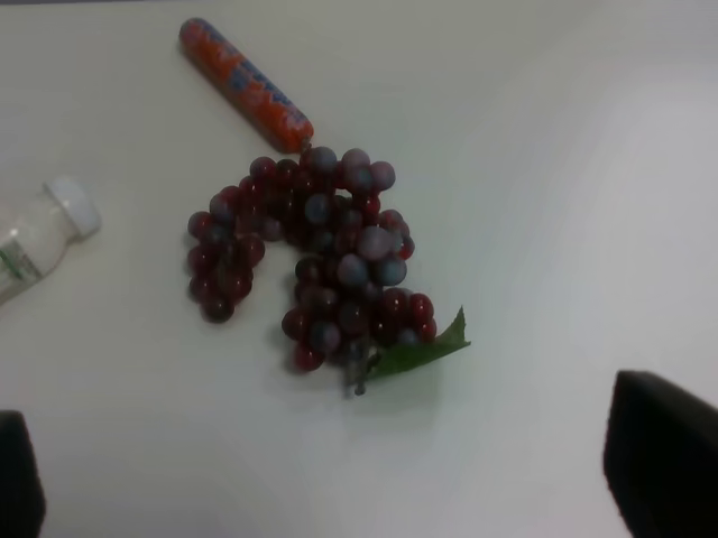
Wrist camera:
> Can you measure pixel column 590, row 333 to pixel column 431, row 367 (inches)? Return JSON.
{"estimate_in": 3.9}
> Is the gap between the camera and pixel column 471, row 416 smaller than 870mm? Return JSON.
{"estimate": true}
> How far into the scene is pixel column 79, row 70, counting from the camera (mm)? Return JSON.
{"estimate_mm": 560}
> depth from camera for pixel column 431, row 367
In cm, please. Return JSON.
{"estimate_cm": 40.8}
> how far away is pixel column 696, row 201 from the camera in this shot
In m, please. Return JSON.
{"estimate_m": 0.475}
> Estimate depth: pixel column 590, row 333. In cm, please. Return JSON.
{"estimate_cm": 41.9}
